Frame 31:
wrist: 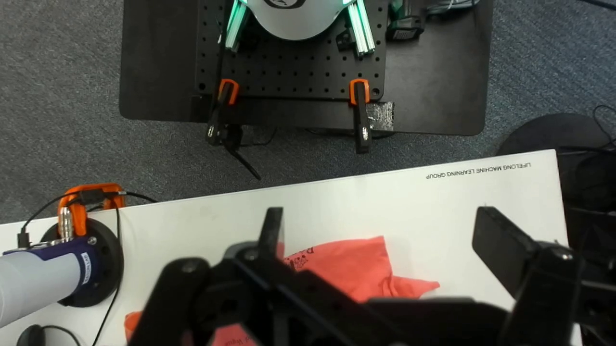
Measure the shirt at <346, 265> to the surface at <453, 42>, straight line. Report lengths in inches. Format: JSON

{"result_in": 15.2}

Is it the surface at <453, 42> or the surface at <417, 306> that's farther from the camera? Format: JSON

{"result": "surface at <453, 42>"}

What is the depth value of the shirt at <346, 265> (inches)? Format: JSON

{"result_in": 22.0}

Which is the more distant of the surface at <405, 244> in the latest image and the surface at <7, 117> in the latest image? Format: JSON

{"result": "surface at <7, 117> in the latest image"}

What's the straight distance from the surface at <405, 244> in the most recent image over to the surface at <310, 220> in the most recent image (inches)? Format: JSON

{"result_in": 6.3}

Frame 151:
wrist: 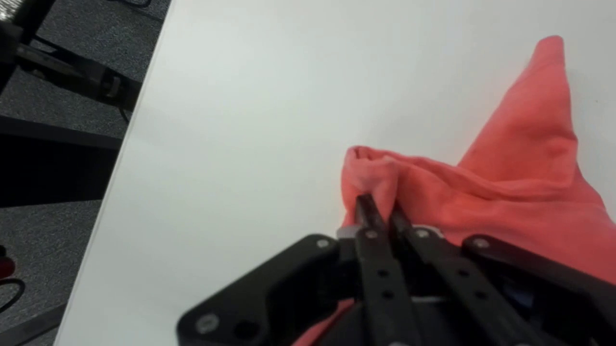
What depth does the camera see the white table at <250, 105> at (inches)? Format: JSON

{"result_in": 7.2}

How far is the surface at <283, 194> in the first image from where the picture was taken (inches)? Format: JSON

{"result_in": 23.4}

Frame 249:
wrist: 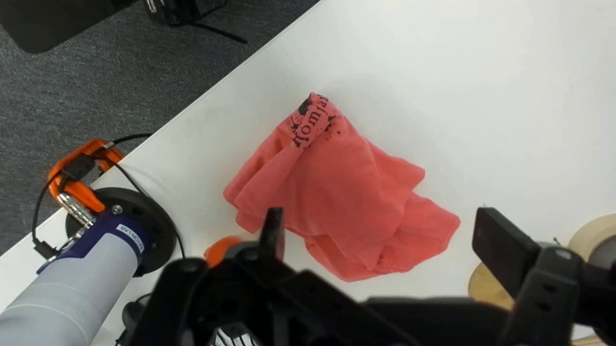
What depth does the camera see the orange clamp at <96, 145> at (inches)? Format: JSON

{"result_in": 20.4}

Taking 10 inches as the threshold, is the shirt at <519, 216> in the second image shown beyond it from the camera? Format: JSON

{"result": false}

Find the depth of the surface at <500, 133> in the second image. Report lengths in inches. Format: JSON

{"result_in": 6.3}

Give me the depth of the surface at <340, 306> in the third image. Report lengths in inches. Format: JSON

{"result_in": 3.4}

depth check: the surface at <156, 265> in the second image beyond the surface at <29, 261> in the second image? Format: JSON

{"result": false}

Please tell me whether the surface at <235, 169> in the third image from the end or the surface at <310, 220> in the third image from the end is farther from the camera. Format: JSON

{"result": "surface at <235, 169> in the third image from the end"}

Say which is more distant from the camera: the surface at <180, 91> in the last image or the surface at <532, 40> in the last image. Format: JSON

{"result": "surface at <180, 91> in the last image"}

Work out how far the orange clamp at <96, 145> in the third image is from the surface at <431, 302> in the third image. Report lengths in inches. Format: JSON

{"result_in": 21.6}

